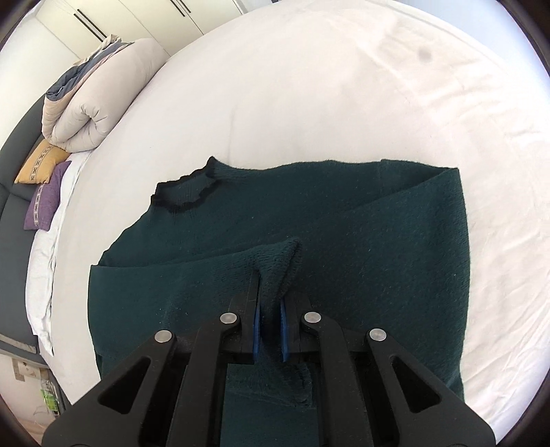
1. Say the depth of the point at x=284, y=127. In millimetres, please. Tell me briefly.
Estimated at 314 millimetres.
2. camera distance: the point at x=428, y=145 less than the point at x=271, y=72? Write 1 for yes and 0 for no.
1
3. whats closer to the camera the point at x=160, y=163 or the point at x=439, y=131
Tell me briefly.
The point at x=439, y=131 is closer.
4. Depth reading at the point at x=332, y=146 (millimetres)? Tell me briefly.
It's about 269 millimetres away.
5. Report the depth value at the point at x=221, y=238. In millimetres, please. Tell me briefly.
Its depth is about 240 millimetres.
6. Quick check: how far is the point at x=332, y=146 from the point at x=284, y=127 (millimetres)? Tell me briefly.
Straight line: 91 millimetres.
